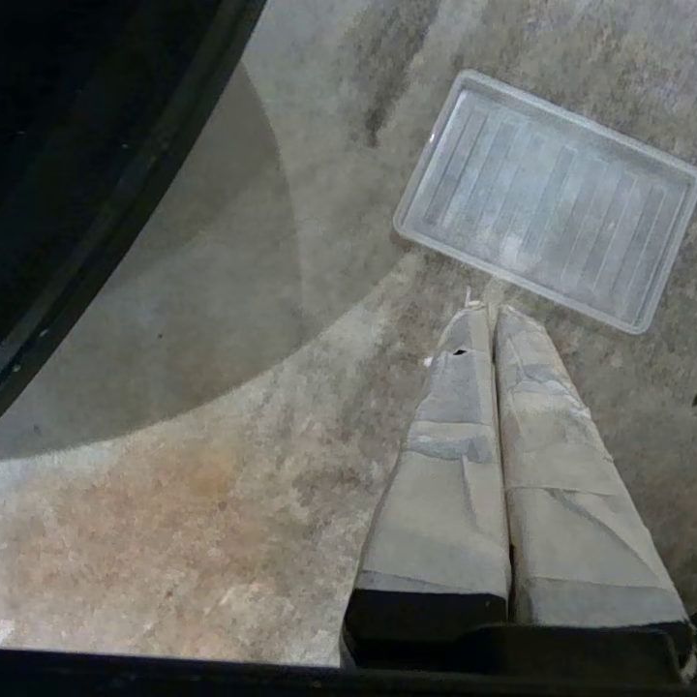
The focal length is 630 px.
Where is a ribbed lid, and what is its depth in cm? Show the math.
Pixel: (551, 199)
Opposite edges: (424, 147), (676, 255)
Apparent size = √((676 - 424)² + (255 - 147)²) = 274 px
Real size ≈ 27.9 cm
Distance from the camera = focal length × real size / apparent size = 630 × 27.9 / 274 = 64.1 cm
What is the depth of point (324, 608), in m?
0.581
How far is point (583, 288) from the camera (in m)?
0.627
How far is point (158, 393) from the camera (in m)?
0.593
